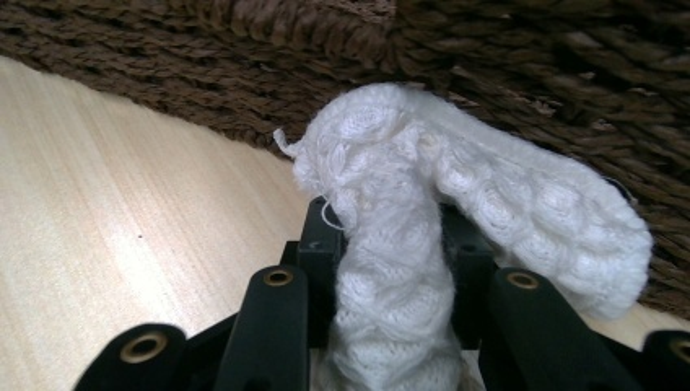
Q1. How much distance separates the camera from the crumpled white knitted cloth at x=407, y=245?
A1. Somewhere near 7.1 cm.

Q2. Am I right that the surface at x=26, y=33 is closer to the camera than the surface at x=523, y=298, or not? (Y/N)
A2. N

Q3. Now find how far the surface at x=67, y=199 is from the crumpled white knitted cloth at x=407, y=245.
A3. 12.5 cm

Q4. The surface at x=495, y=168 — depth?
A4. That's 7.9 cm.

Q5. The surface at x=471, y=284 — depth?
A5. Maybe 7.2 cm.

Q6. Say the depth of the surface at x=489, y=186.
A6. Looks like 7.8 cm.

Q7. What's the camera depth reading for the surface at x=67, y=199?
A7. Close to 12.6 cm.

